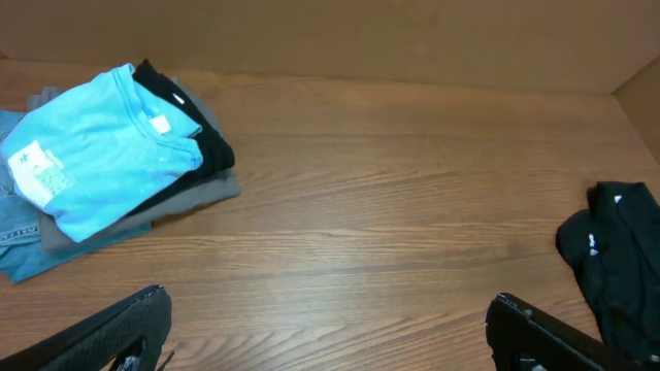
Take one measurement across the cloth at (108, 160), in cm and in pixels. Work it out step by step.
True size ≈ 18.3 cm
Opposite edges: (65, 93), (137, 204)
Size in pixels = √((137 − 65)² + (204 − 93)²) = 132 px
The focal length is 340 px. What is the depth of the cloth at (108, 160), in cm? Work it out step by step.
Distance = focal length × true size ÷ size in pixels = 340 × 18.3 ÷ 132 = 47.1 cm
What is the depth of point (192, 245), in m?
0.549
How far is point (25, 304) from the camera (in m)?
0.466
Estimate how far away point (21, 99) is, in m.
0.606
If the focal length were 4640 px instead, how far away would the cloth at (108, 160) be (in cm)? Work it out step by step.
Distance = focal length × true size ÷ size in pixels = 4640 × 18.3 ÷ 132 = 643.3 cm
